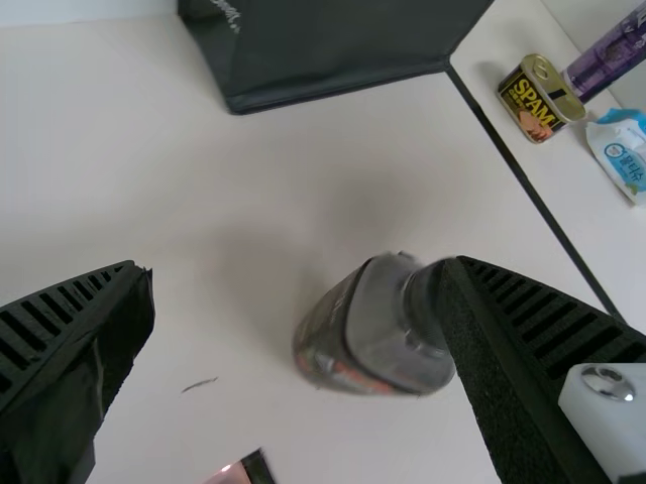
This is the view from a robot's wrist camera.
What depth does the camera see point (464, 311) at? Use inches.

3.8

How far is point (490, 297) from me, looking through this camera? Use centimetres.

9.5

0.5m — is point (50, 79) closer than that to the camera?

Yes.

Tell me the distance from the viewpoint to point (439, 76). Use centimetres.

45.8

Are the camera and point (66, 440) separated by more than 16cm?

No.

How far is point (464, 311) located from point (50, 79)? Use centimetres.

34.2

